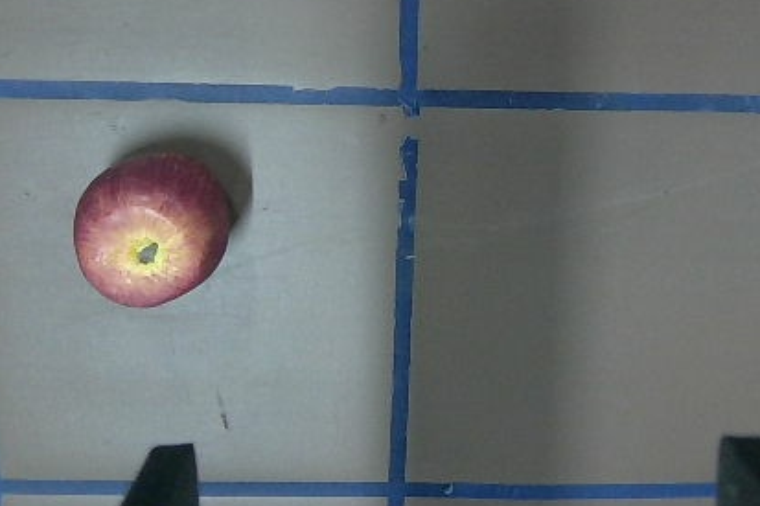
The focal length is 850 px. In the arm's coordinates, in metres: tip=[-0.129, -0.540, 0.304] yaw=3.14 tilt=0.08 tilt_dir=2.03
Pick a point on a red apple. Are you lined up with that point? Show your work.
Red apple: at (151, 230)
Where the gripper would land: (392, 155)
Error right in the image ≈ -0.118 m
Error up in the image ≈ -0.021 m
Image right, in the arm's axes = (cos(yaw), sin(yaw)) = (cos(3.14), sin(3.14)) = (-1.000, 0.002)
Image up, in the arm's axes = (-sin(yaw), cos(yaw)) = (-0.002, -1.000)
Move = error right × image right + error up × image up = -0.118 × (-1.000, 0.002) + (-0.021) × (-0.002, -1.000) = (0.118, 0.021) m
Target = tip + move = (-0.129, -0.540) + (0.118, 0.021) = (-0.011, -0.519) m
Distance to move = √(0.118² + 0.021²) = 0.120 m
Lined up (within 0.02 m)? 0.120 ≥ 0.02, so no
